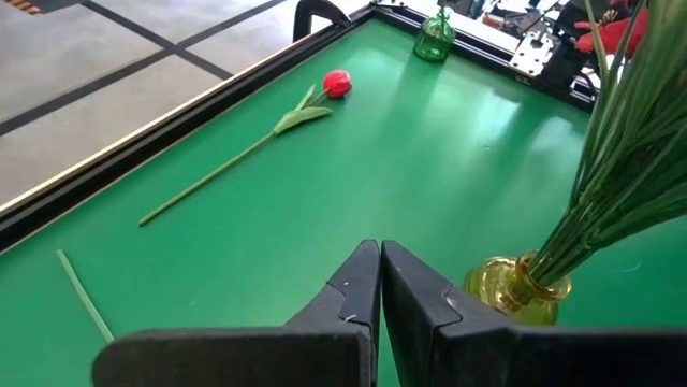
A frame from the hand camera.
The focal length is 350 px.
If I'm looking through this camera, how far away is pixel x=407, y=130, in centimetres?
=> The depth is 49 centimetres.
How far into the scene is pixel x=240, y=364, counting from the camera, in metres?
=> Pixel x=240, y=364 sits about 0.04 metres away.
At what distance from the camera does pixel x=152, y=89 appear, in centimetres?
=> It's roughly 171 centimetres from the lens.
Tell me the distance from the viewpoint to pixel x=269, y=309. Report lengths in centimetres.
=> Roughly 30 centimetres from the viewpoint.
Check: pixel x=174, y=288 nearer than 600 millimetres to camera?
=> yes
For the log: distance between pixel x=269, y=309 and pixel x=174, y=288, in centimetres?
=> Around 8 centimetres, point to point.
